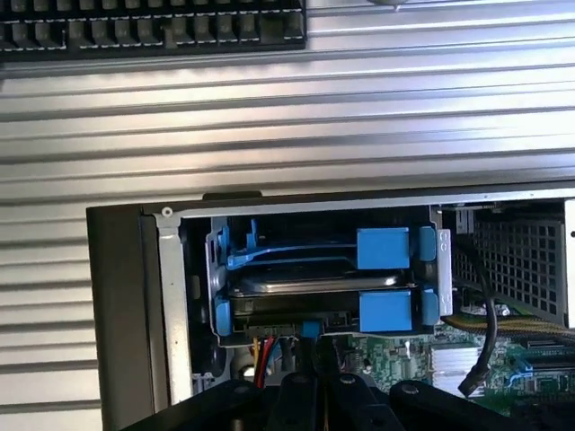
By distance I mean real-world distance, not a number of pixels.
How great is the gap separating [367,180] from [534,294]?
0.176 m

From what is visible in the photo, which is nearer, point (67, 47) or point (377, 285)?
point (377, 285)

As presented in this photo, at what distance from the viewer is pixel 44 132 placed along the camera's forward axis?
33.7cm

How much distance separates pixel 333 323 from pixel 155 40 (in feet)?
0.913

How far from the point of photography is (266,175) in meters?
0.339

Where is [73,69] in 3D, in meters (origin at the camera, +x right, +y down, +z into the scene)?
(-0.204, -0.143, 0.333)

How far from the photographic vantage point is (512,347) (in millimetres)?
319

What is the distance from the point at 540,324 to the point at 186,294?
230 mm

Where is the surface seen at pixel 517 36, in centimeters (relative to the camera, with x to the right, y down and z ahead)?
(22.0, -17.5, 33.3)

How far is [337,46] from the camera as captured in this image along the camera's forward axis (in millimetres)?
333

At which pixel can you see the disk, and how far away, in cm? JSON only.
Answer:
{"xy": [314, 282], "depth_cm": 18.8}

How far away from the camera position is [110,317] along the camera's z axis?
0.168 m

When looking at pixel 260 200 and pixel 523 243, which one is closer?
pixel 260 200

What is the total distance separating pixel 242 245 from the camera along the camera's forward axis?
0.218 m

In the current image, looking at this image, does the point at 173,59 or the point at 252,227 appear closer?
the point at 252,227

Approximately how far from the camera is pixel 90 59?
332mm

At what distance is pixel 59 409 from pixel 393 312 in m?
0.355

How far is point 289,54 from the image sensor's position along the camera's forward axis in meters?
0.333
